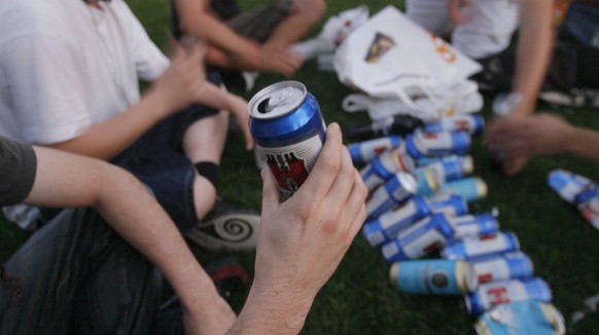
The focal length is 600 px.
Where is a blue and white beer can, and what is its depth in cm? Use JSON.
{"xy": [287, 132], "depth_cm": 56.2}
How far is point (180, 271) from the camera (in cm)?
76.0
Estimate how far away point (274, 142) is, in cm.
56.8
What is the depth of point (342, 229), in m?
0.579
